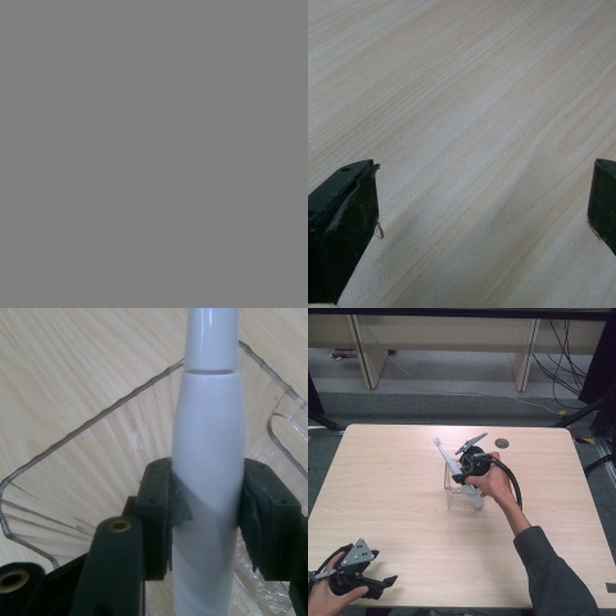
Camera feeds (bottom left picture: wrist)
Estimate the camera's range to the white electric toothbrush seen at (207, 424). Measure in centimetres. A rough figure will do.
8 cm from the camera.
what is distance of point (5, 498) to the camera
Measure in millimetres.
203 mm from the camera.
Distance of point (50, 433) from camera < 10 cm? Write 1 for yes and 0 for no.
0
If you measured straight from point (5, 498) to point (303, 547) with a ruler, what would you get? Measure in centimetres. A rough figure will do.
I'd say 20 cm.
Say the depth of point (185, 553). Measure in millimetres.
Estimated at 96 mm.
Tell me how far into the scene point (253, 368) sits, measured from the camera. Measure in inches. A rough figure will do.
I'd estimate 9 in.
